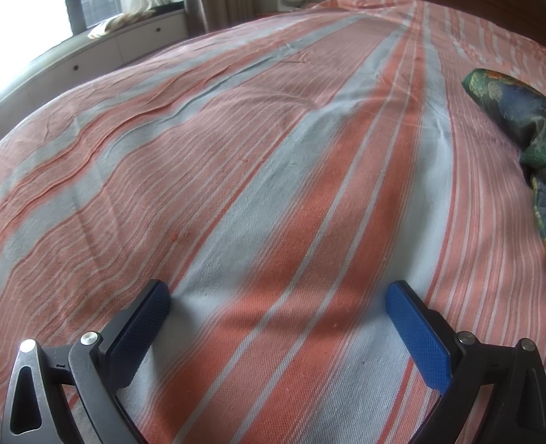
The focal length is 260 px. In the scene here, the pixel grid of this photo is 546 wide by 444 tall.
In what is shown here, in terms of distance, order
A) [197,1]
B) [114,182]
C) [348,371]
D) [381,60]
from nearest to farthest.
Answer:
1. [348,371]
2. [114,182]
3. [381,60]
4. [197,1]

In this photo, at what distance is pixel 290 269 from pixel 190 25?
2063mm

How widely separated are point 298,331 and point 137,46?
1850mm

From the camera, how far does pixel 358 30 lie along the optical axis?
36.3 cm

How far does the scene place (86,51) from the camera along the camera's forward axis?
0.957 meters

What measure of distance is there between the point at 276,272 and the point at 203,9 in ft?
6.576

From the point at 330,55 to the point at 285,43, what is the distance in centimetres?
7.4

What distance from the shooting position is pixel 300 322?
0.295 feet

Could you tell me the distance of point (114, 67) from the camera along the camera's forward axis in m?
1.160

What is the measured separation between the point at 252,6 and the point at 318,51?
205.1 centimetres

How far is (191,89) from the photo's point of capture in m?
0.212

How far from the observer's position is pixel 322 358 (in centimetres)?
8.1

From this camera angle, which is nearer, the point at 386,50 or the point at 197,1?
the point at 386,50

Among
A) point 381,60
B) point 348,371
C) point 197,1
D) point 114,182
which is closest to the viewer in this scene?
point 348,371

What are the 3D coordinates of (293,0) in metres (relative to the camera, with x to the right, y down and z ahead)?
(0.138, -1.564, 1.321)

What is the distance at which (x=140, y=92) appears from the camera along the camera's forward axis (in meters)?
0.217

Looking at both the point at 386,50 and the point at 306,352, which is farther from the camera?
the point at 386,50

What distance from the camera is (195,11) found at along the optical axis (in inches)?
52.25

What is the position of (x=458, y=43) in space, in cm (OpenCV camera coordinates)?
(61.4, -58.8, 52.7)

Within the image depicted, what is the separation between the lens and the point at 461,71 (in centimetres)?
26.6

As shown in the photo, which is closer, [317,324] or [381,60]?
[317,324]

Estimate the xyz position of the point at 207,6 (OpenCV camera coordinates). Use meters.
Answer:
(-0.480, -1.539, 1.324)
